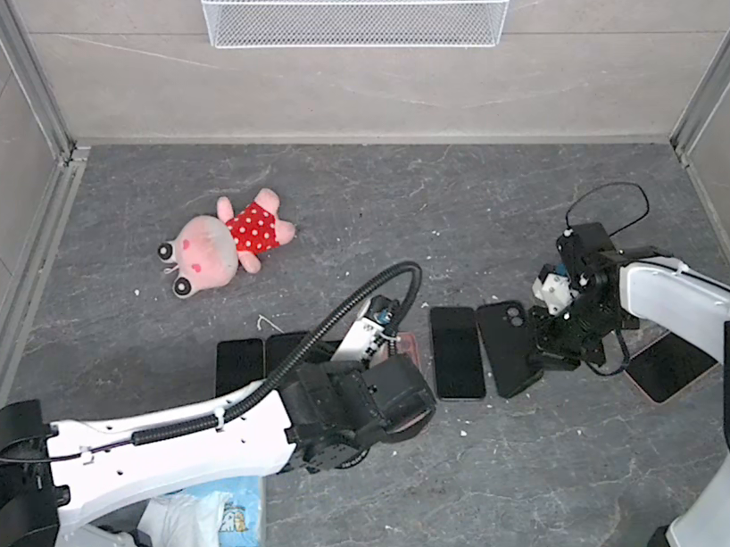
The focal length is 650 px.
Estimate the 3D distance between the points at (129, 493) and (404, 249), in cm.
68.5
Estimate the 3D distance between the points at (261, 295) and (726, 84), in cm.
88.2
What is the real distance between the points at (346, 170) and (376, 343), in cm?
55.0
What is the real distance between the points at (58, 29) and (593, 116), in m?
0.971
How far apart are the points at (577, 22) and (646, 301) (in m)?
0.578
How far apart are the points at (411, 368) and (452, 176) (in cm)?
64.1
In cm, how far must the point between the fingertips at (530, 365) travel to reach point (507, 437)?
10.9
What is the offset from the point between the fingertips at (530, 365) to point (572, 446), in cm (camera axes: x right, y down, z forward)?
4.1, 9.5, -5.5
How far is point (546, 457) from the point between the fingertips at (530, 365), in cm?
12.4
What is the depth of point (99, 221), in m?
1.115
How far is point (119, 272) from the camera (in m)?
1.051
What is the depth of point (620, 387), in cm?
93.0
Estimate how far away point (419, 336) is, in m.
0.973
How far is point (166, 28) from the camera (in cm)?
107.2
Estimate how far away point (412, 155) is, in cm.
121.9
